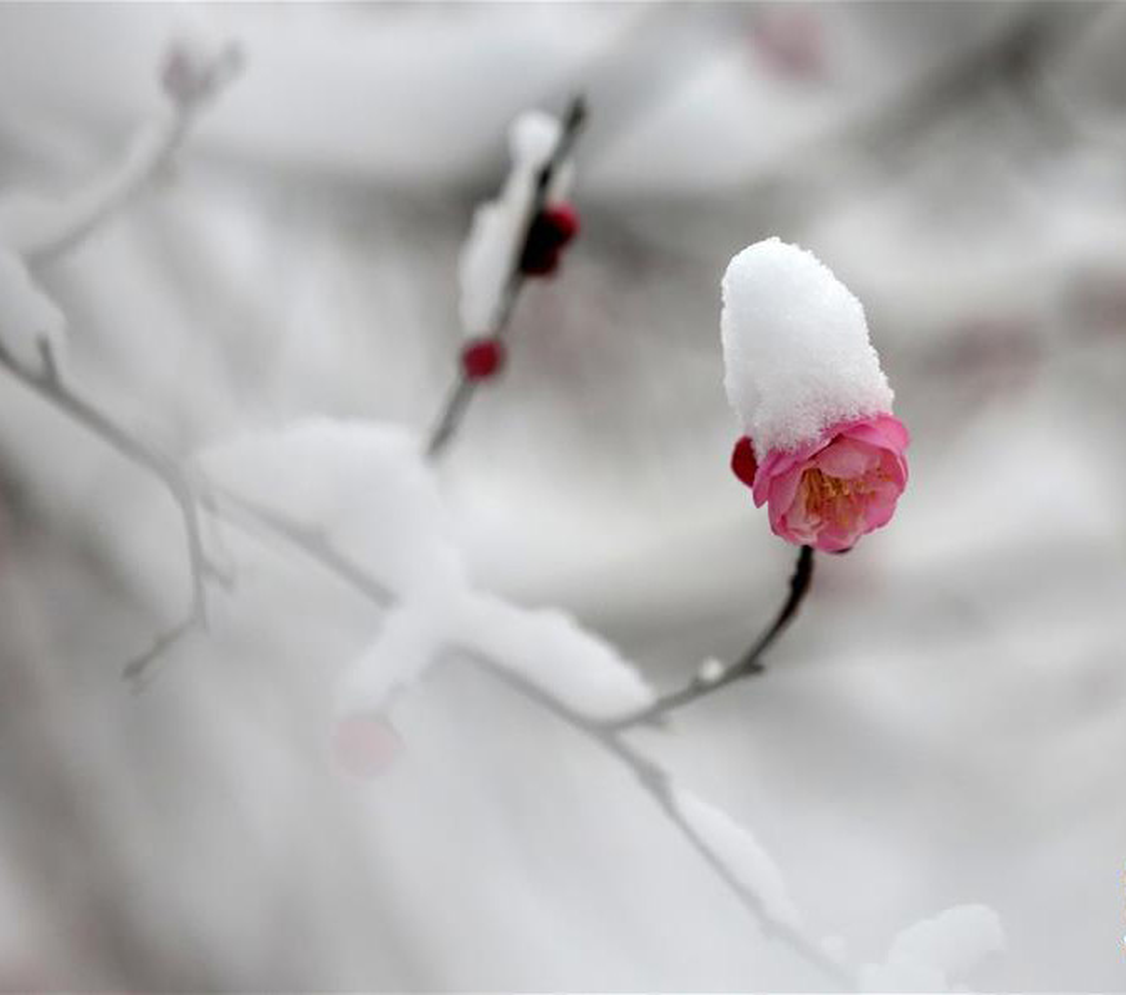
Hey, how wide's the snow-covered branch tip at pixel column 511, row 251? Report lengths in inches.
0.6 inches
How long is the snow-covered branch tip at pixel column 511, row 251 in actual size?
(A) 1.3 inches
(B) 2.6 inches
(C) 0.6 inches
(B) 2.6 inches
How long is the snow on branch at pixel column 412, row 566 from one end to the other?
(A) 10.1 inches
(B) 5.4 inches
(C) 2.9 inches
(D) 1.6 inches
(C) 2.9 inches
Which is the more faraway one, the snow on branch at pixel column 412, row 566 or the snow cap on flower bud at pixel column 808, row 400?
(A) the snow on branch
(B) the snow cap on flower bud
(A) the snow on branch
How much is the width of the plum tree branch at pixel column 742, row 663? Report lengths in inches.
0.1 inches
